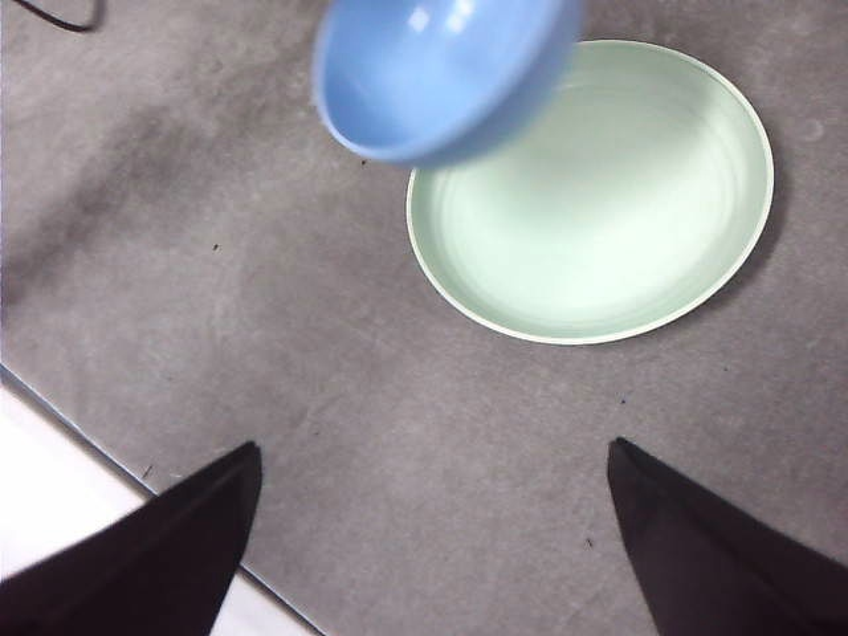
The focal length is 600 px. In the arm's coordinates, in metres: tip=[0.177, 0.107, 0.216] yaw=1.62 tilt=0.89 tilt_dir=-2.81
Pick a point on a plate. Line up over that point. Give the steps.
Plate: pixel (602, 224)
Where the gripper would land: (563, 554)
Offset right in the picture: about 0.039 m
Offset up in the picture: about 0.175 m
Picture right, in the arm's axes = (cos(yaw), sin(yaw)) = (cos(1.62), sin(1.62)) = (-0.049, 0.999)
Picture up, in the arm's axes = (-sin(yaw), cos(yaw)) = (-0.999, -0.049)
Move = offset right * picture right + offset up * picture up = 0.039 * (-0.049, 0.999) + 0.175 * (-0.999, -0.049) = (-0.177, 0.030) m
New position = tip + move = (0.177, 0.107) + (-0.177, 0.030) = (0.000, 0.137) m
Distance to move = sqrt((-0.177)^2 + 0.030^2) = 0.180 m
Already lined up (within 0.02 m)? 0.180 >= 0.02, so no
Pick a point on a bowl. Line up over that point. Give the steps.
Bowl: pixel (425, 82)
Where the gripper would land: (563, 554)
Offset right in the picture: about -0.046 m
Offset up in the picture: about 0.244 m
Picture right, in the arm's axes = (cos(yaw), sin(yaw)) = (cos(1.62), sin(1.62)) = (-0.049, 0.999)
Picture up, in the arm's axes = (-sin(yaw), cos(yaw)) = (-0.999, -0.049)
Move = offset right * picture right + offset up * picture up = -0.046 * (-0.049, 0.999) + 0.244 * (-0.999, -0.049) = (-0.242, -0.058) m
New position = tip + move = (0.177, 0.107) + (-0.242, -0.058) = (-0.065, 0.049) m
Distance to move = sqrt((-0.242)^2 + (-0.058)^2) = 0.249 m
Already lined up (within 0.02 m)? 0.249 >= 0.02, so no
